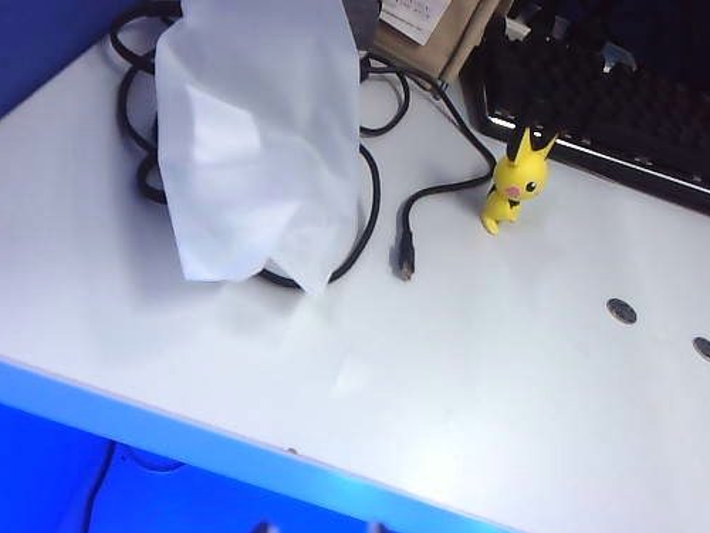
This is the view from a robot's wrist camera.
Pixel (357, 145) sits thirty-four centimetres from the camera.
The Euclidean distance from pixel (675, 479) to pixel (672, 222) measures twenty-five centimetres.
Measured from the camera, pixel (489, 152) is forty-five centimetres away.
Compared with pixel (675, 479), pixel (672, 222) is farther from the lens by twenty centimetres.
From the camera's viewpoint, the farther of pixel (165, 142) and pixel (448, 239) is pixel (448, 239).
